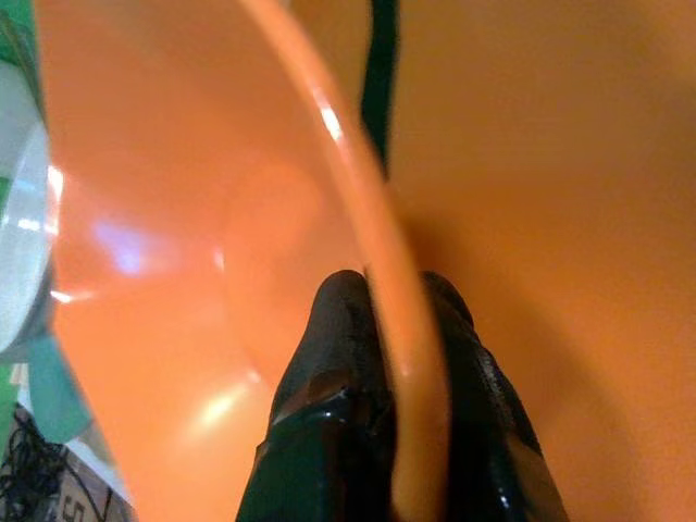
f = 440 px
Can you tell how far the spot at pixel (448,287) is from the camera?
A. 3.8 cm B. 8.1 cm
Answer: B.
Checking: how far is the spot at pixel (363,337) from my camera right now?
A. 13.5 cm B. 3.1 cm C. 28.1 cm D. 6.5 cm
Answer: D.
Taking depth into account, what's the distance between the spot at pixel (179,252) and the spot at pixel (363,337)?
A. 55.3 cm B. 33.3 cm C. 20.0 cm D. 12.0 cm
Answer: D.
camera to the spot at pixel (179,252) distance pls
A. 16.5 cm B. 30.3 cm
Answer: A.
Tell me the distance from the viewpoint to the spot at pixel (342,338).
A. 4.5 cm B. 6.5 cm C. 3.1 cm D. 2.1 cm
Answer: B.
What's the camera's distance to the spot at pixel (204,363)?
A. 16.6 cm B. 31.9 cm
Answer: A.
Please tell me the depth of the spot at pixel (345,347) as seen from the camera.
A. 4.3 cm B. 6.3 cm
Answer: B.
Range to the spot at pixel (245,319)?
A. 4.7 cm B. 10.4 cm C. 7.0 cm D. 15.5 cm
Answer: D.
